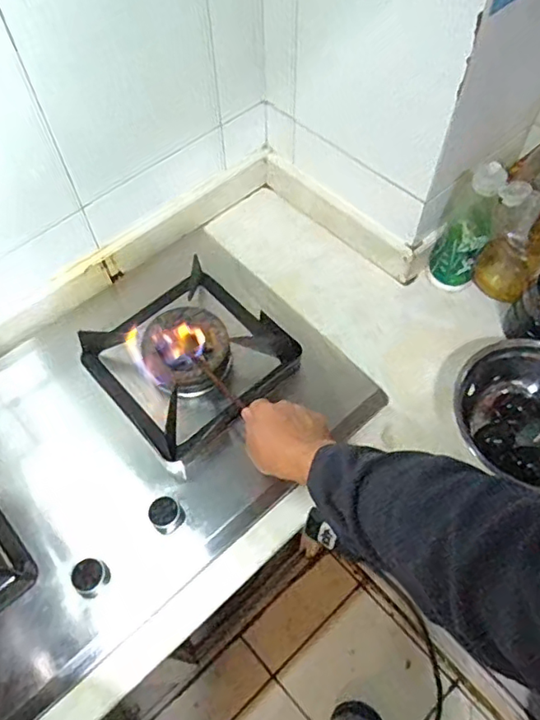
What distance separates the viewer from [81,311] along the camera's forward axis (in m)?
0.868

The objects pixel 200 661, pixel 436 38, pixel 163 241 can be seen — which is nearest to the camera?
pixel 436 38

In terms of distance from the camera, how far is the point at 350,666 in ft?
4.395

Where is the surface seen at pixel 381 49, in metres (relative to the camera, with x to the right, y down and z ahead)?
(0.136, -0.380, 0.700)

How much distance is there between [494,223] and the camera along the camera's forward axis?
803 millimetres

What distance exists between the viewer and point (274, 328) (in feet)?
2.677

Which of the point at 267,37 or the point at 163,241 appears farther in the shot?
the point at 163,241

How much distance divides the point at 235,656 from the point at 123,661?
774mm

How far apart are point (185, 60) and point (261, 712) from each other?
1.335 metres

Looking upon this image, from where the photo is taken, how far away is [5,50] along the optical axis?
28.13 inches

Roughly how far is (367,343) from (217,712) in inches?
38.57

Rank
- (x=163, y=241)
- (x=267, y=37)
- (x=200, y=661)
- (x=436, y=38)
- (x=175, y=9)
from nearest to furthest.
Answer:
(x=436, y=38) → (x=175, y=9) → (x=267, y=37) → (x=163, y=241) → (x=200, y=661)

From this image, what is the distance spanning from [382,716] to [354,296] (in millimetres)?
994

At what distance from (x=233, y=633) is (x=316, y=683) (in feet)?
0.737

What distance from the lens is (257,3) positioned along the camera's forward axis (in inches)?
31.17

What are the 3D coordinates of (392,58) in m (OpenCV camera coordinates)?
(0.149, -0.367, 0.697)

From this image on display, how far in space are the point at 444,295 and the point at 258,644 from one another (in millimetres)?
953

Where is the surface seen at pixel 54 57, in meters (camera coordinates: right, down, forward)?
(-0.277, -0.390, 0.738)

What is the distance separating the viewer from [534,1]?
2.660 feet

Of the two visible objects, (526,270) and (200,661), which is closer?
(526,270)

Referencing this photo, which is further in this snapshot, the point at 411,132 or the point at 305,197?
the point at 305,197

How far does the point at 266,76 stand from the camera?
86.3 centimetres

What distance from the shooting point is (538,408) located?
77.4cm
